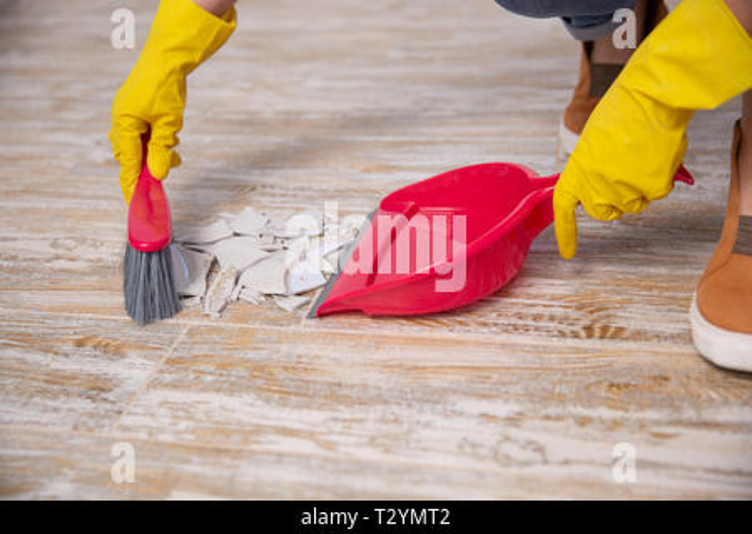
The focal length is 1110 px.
The 3D distance between the red dustpan located at (445, 241) and the cleaning brush located at (149, 251) comes to 9.2 inches.
From the viewpoint of this photo, the dustpan handle located at (553, 179) is 34.8 inches away.
Out of the surface at (67, 453) and the surface at (87, 297), closest to the camera is the surface at (67, 453).
The surface at (254, 196) is farther from the camera than the surface at (283, 284) by 6.3 inches.
The cleaning brush has a depth from the camera of 33.3 inches.
The scene depth at the red dustpan located at (445, 241) is 35.2 inches.
The dustpan handle located at (553, 179) lies at a distance from the surface at (283, 284) of about 9.3 inches.
